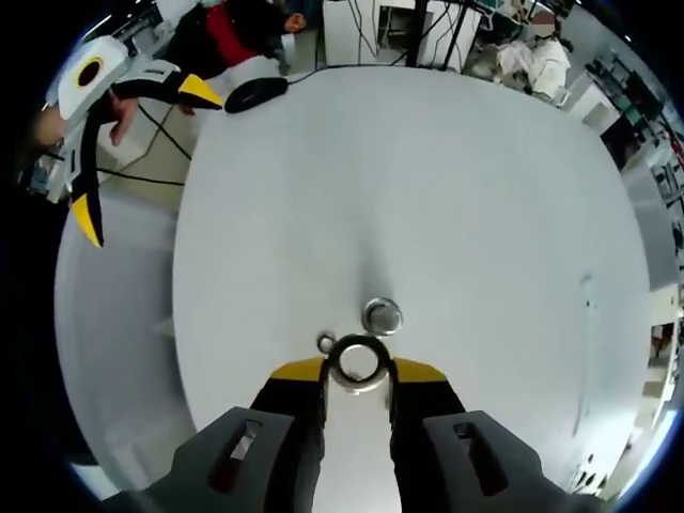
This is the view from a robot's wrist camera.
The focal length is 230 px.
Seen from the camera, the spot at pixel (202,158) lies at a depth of 25.7 centimeters.
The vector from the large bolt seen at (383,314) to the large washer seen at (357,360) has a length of 8.0 centimeters.
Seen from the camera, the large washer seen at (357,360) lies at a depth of 19.7 centimeters.
